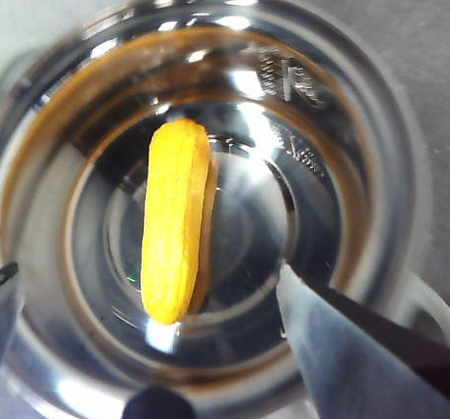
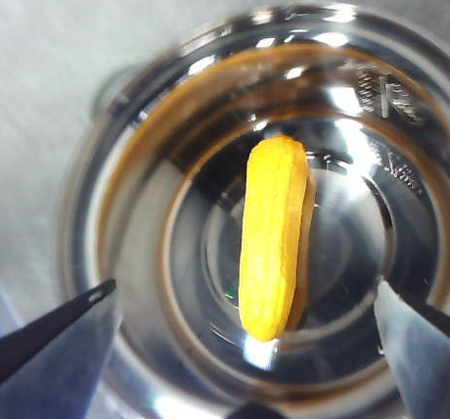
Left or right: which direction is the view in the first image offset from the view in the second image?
Right
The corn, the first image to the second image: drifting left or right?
Right
